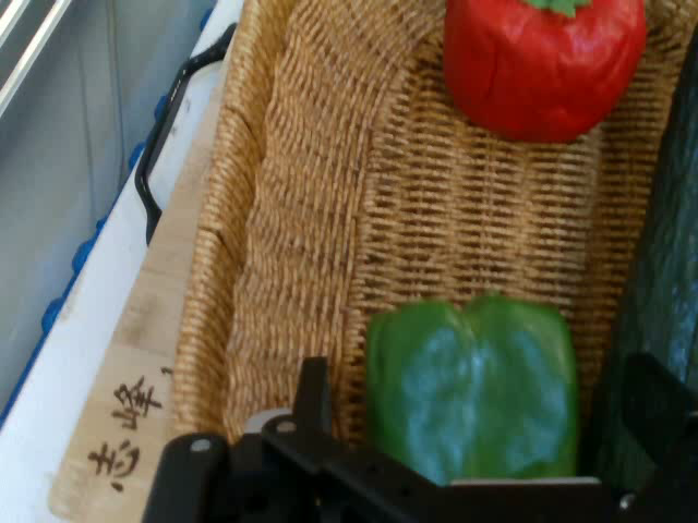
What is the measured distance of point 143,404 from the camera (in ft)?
0.856

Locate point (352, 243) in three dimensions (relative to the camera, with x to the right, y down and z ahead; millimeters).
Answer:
(2, -7, 273)

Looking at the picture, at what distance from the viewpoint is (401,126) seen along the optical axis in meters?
0.296

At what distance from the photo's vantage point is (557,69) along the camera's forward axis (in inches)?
9.30

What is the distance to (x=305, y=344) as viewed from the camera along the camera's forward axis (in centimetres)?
24.8

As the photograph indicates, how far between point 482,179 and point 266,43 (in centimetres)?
10.9

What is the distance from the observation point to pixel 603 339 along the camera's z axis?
0.255 meters

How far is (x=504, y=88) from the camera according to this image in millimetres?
251

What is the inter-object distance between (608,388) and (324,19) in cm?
18.3

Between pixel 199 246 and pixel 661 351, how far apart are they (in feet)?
0.494

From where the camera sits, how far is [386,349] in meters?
0.229

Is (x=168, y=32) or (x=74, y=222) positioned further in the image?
(x=168, y=32)

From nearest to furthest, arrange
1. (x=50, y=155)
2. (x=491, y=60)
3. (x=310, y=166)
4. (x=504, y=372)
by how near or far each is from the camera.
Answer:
(x=504, y=372) < (x=491, y=60) < (x=310, y=166) < (x=50, y=155)

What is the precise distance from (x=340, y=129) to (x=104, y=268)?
0.124m

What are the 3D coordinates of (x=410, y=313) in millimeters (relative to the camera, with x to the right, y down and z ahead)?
(22, 18, 232)

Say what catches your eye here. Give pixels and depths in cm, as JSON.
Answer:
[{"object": "basket floor", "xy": [480, 240], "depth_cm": 27.9}, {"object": "dark cucumber", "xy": [668, 263], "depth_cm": 22.2}, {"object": "red bell pepper", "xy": [544, 63], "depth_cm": 23.6}, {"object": "green pepper", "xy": [470, 399], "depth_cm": 21.8}]

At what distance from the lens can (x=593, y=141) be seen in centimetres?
29.1

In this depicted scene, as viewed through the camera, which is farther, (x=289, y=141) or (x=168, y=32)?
(x=168, y=32)
